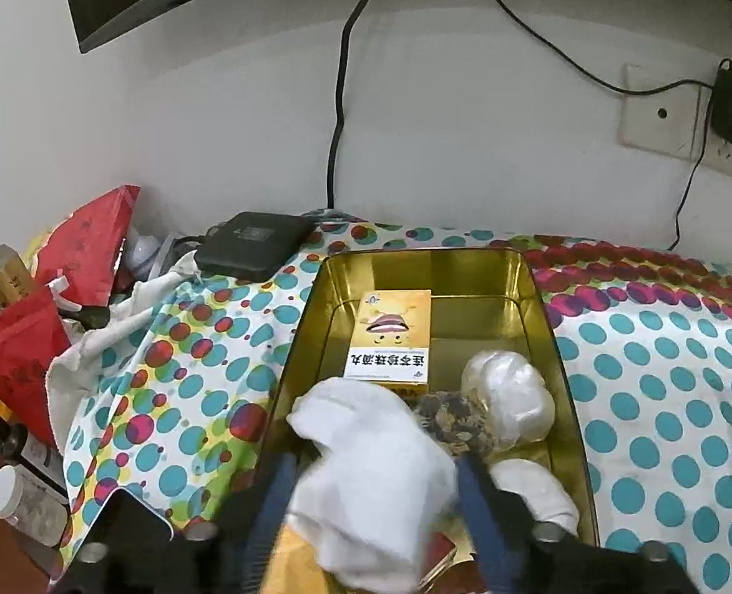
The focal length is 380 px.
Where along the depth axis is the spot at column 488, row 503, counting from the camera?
8.1 cm
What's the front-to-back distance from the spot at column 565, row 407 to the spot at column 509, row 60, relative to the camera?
11.5 cm
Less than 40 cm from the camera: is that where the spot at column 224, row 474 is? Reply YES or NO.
YES
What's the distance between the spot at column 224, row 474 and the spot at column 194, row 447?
4.6 cm
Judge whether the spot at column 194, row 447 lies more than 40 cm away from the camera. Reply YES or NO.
NO
